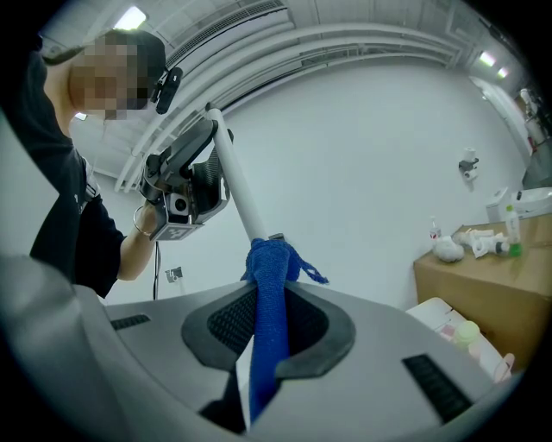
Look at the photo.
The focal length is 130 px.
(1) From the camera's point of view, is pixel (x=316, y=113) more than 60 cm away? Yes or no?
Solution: yes
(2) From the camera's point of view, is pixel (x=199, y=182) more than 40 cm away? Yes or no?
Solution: no
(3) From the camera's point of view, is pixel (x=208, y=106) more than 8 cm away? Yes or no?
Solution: yes
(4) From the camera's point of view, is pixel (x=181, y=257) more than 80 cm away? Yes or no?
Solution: yes
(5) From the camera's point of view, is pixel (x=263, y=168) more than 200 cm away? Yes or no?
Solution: no
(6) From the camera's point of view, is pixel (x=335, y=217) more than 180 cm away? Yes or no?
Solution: no
